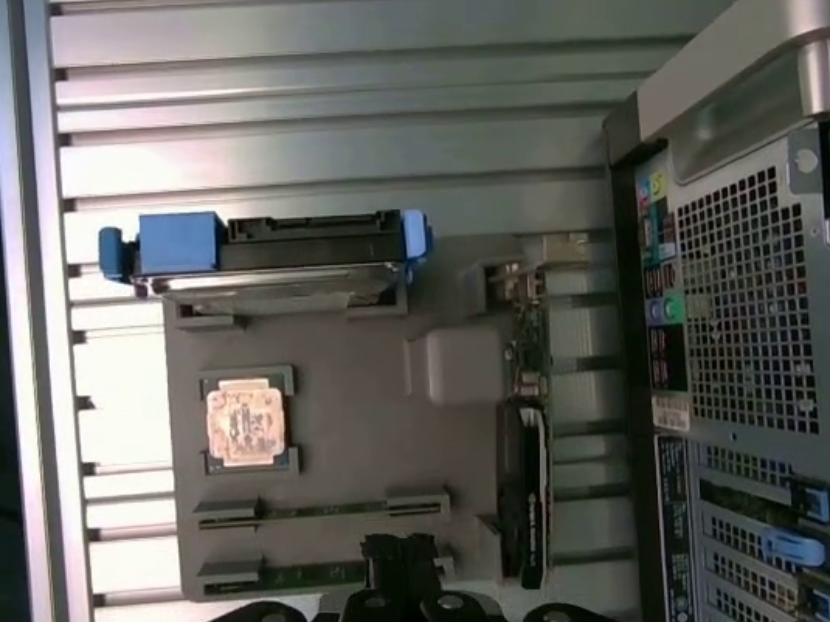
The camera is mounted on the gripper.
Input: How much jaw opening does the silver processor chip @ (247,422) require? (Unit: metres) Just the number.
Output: 0.044
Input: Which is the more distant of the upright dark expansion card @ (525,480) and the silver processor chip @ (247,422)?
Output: silver processor chip
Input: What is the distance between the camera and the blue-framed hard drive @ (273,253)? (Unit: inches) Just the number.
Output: 8.5
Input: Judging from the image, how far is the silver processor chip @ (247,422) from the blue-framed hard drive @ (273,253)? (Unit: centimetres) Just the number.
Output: 15.4
